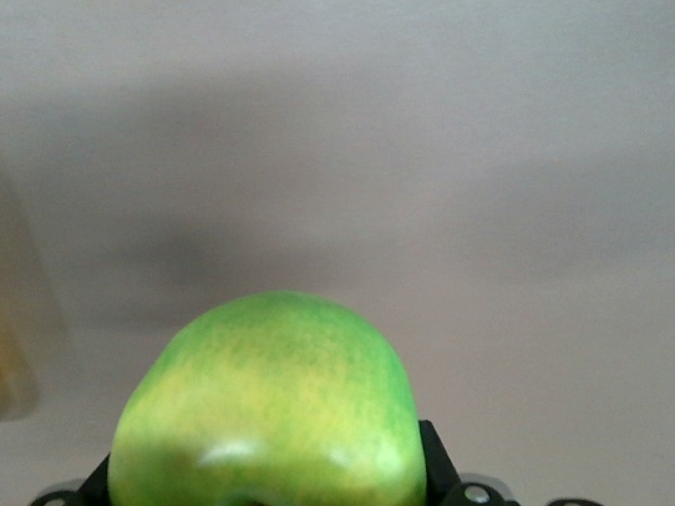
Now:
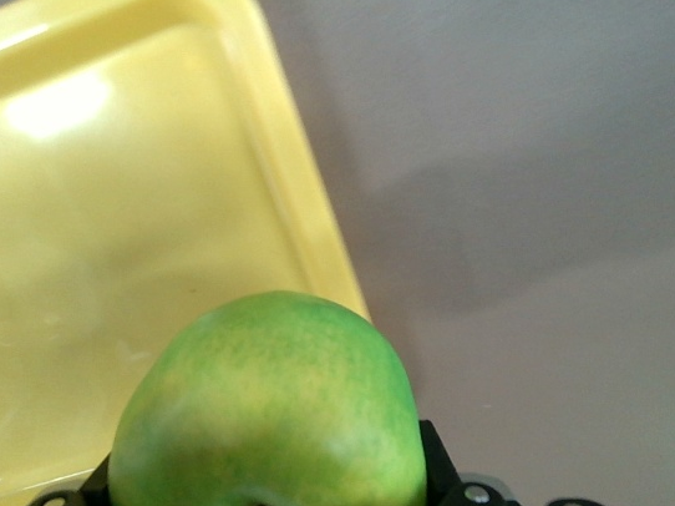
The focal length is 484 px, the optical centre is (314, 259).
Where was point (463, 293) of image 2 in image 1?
[59, 335]
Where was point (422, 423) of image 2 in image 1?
on the gripper
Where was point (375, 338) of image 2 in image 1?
moved
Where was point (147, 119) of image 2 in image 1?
out of view
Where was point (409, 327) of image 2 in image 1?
[21, 349]
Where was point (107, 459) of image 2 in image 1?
on the gripper
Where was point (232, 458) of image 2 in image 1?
moved
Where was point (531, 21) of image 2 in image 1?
[82, 169]
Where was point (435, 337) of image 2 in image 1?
[42, 360]
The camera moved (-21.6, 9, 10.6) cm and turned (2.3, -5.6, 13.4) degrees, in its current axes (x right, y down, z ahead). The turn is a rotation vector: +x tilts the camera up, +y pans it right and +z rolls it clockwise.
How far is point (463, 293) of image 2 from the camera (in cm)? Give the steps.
In image 1: (59, 335)
Lens distortion: small
Corrected for the turn = (59, 335) rotated by (-2.3, 5.6, -13.4) degrees = (140, 401)
Parallax in x = 140 − 463 = -323 px
Pixels from centre = 140 − 314 = -174 px
Depth = (focal length × move right − pixels from centre × move ahead) / parallax = (484 × (-21.6) − (-174) × 10.6) / (-323) = (-10454.4 − (-1844.4)) / (-323) = -8610 / (-323) = 26.7 cm
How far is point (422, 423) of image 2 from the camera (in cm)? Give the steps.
In image 1: it moves with the camera, so can't triangulate
Depth ≈ 14.3 cm
